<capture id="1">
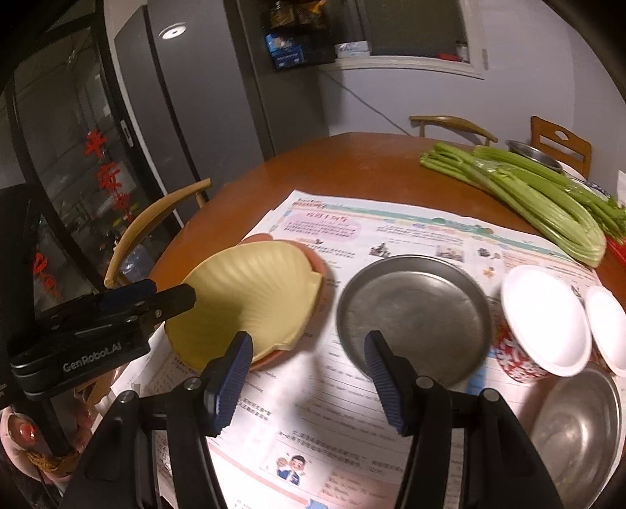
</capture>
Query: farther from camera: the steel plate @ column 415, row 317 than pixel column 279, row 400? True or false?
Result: True
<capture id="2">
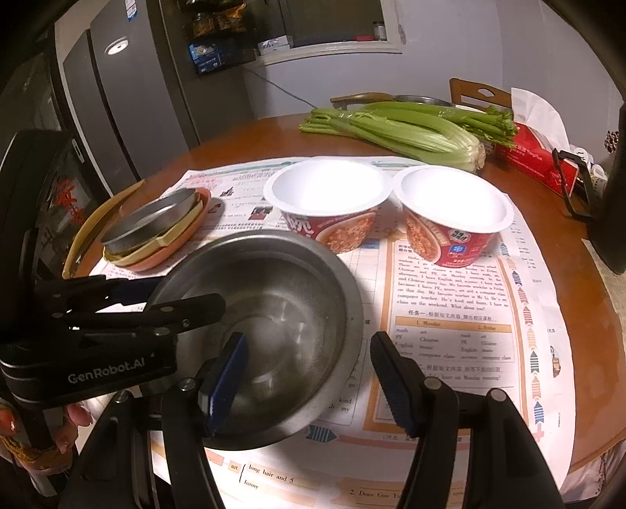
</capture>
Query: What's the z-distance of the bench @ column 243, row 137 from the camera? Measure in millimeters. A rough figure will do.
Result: 548
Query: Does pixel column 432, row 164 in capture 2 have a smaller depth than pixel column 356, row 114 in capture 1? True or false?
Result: True
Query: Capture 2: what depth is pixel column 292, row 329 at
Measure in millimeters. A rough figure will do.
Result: 153
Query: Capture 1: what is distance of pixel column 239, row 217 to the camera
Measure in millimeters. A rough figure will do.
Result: 372
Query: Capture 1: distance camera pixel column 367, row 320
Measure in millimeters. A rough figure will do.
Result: 205
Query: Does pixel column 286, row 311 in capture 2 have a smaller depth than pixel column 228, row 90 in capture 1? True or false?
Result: True
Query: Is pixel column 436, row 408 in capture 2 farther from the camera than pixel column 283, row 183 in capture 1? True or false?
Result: False
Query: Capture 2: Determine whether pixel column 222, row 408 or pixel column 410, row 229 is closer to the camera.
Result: pixel column 222, row 408
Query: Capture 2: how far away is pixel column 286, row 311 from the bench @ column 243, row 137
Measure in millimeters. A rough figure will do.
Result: 573
